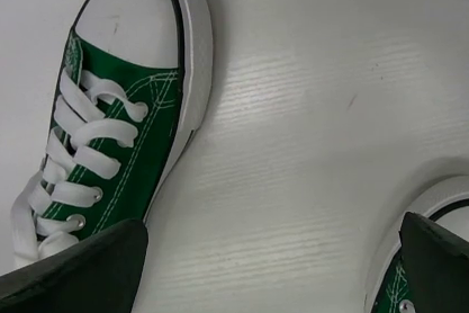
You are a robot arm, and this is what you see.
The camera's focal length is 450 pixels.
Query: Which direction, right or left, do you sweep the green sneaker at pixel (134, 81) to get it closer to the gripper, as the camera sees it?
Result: right
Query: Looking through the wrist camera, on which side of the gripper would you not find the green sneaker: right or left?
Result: right
